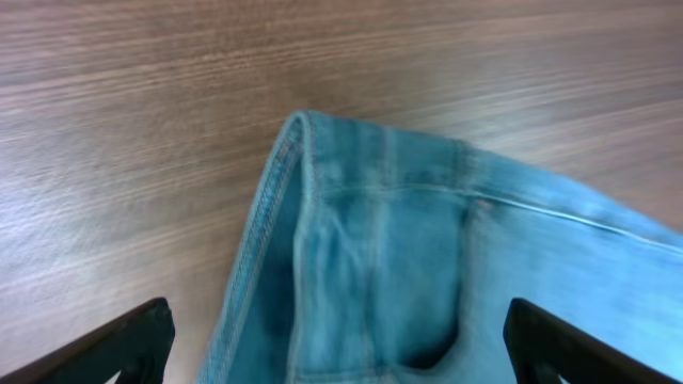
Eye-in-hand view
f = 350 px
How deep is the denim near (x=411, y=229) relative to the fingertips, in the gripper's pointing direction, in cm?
around 8.2 cm
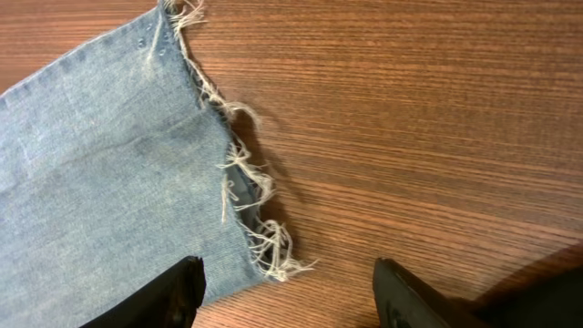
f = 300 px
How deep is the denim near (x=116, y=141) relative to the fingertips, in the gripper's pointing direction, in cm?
around 11.8 cm
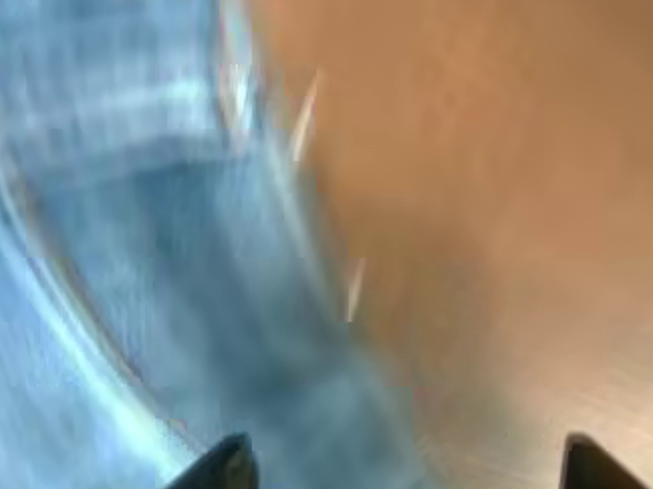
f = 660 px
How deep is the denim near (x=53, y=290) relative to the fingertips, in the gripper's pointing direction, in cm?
around 5.5 cm
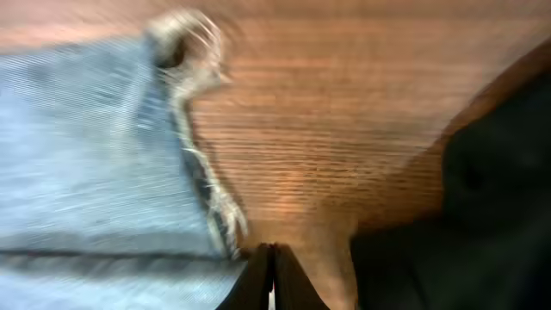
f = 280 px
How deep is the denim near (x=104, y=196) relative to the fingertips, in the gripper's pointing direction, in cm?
around 3.1 cm
